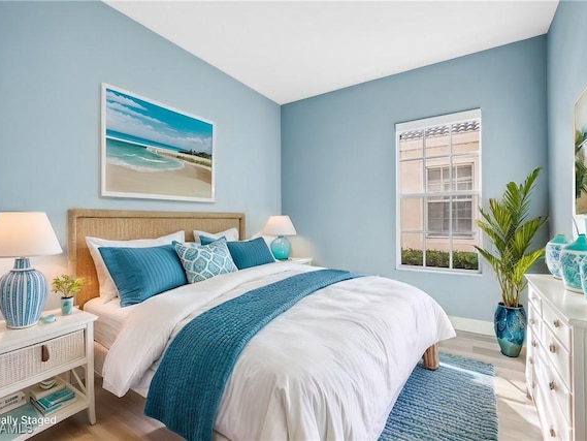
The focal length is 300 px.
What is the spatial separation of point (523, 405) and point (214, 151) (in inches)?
133

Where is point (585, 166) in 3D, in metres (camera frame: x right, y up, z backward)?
(1.68, 0.31, -1.74)

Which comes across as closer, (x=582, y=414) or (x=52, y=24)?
(x=582, y=414)

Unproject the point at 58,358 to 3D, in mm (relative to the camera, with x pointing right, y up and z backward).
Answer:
(-1303, -765, -1651)

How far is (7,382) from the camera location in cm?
146

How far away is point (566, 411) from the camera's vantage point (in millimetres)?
1209

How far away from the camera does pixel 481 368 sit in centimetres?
240

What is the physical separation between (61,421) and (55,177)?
156 cm

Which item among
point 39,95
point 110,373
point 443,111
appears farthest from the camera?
point 443,111

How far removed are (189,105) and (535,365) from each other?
3.50 meters

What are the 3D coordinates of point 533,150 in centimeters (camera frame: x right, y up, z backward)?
(229, 67, -287)

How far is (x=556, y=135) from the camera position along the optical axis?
250 centimetres

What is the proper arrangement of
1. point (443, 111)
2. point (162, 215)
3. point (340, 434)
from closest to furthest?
point (340, 434), point (162, 215), point (443, 111)

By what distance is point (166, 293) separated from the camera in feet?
6.19

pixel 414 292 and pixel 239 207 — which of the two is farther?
pixel 239 207

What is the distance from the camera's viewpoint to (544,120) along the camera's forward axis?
2.82 m

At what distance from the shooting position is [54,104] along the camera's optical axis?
2.09 m

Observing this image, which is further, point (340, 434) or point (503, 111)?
point (503, 111)

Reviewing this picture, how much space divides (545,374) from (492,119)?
2.44m

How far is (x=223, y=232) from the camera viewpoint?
10.8 feet

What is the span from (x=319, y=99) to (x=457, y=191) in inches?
84.7

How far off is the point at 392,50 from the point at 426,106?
2.46 ft

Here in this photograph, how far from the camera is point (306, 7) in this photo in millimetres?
2424
